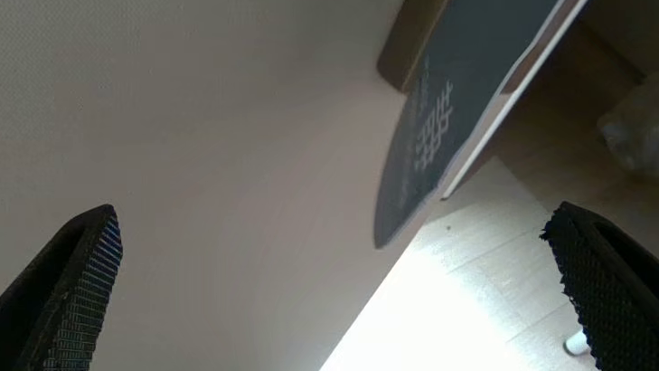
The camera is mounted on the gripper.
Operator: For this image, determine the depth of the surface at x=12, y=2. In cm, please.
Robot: ~20.3 centimetres.
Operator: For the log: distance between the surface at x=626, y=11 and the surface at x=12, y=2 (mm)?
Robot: ~2419 millimetres.
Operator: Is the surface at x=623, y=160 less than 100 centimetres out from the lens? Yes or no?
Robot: No.
